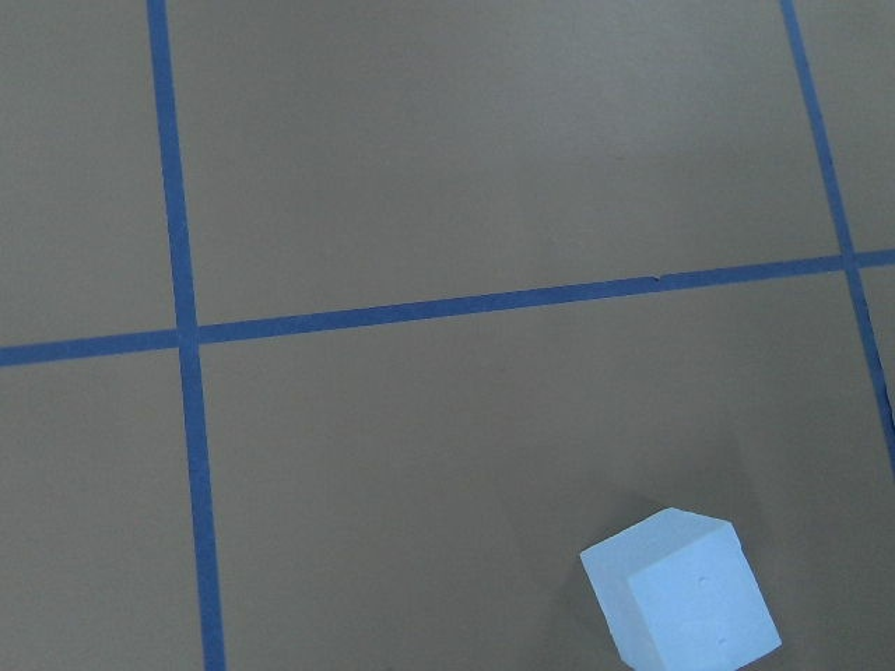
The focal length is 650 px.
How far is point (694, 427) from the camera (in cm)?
39.0
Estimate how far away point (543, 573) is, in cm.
36.2
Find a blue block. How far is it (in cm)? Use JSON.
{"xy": [673, 580], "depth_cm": 30.9}
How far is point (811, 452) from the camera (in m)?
0.401
